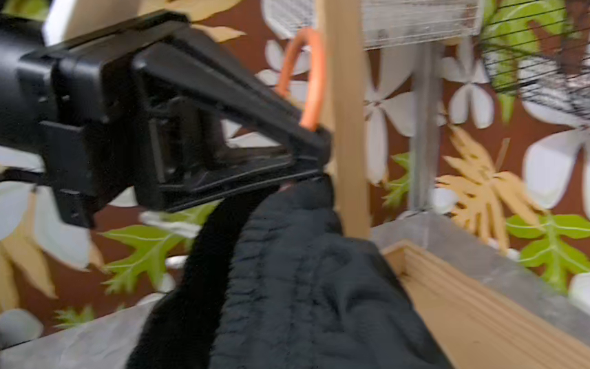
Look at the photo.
the spot at pixel (437, 82) camera distance: 84.2 cm.
the spot at pixel (316, 152) camera distance: 21.1 cm.
the spot at pixel (86, 34) camera distance: 21.3 cm.
the spot at pixel (573, 185) camera distance: 60.9 cm.
the spot at pixel (383, 215) camera distance: 93.5 cm.
the spot at pixel (155, 294) camera distance: 78.3 cm.
the spot at pixel (564, 1) depth (from camera): 57.7 cm.
real distance the spot at pixel (573, 185) to the spot at pixel (564, 1): 22.2 cm.
